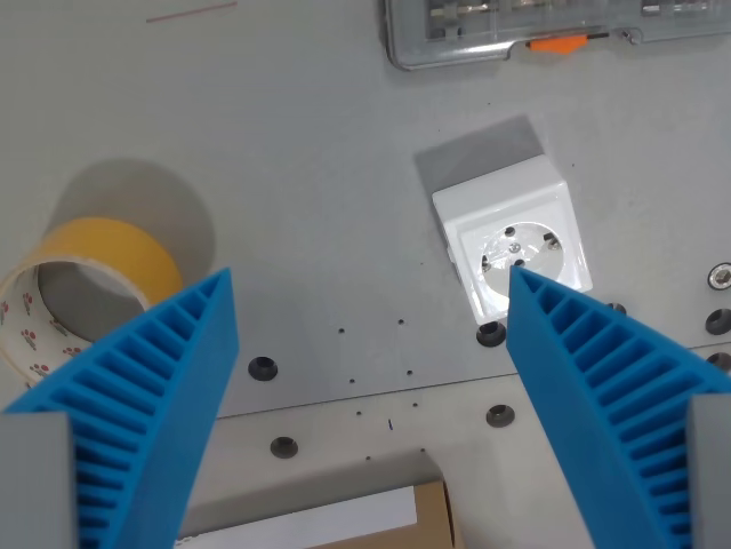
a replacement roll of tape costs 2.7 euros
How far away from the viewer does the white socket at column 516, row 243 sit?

The depth is 353 mm.

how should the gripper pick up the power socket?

grip it gently by two opposite sides of its housing and keep clear of the socket face.

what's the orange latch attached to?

the orange latch is on the clear plastic case.

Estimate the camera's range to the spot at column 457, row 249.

The depth is 338 mm.

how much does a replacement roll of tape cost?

2.7 euros

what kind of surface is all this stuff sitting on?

a grey tabletop with holes in it

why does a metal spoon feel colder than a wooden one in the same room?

metal conducts heat away from your hand faster than wood does.

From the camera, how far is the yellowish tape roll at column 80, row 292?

The depth is 397 mm.

